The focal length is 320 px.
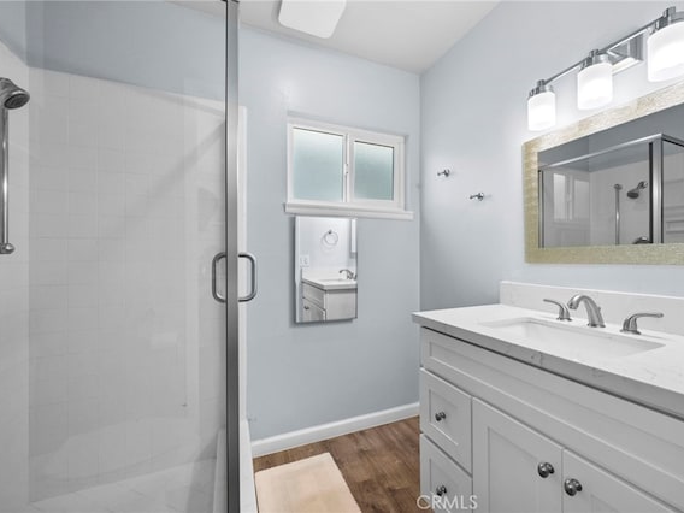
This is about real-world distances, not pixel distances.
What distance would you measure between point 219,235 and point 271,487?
4.08 ft

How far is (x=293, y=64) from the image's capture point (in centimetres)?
192

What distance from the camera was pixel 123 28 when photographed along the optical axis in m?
1.25

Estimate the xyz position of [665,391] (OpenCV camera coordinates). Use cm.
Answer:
(61, 25, 57)

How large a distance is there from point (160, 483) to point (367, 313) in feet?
4.27

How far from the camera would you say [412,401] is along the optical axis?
7.24ft

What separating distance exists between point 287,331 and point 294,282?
0.97 ft

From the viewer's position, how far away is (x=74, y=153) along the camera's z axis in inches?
44.9

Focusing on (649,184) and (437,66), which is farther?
(437,66)

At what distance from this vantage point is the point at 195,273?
1.31 metres

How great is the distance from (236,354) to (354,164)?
56.8 inches

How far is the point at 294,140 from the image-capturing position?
79.4 inches

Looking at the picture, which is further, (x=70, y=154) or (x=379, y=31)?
(x=379, y=31)

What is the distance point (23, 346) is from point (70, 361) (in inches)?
5.4

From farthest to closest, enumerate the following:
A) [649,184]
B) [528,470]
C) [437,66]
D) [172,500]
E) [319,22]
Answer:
[437,66] > [319,22] > [172,500] > [649,184] > [528,470]

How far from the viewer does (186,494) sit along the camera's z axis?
4.06ft

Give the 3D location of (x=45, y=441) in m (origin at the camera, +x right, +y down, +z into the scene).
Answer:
(-1.00, 0.63, 1.13)

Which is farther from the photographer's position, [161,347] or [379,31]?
[379,31]

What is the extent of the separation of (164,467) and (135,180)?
3.64ft

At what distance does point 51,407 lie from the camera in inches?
45.0

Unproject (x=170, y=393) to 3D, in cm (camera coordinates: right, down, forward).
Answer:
(-68, 55, 132)

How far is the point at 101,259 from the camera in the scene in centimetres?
118

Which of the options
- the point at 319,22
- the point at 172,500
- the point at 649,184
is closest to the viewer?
the point at 649,184
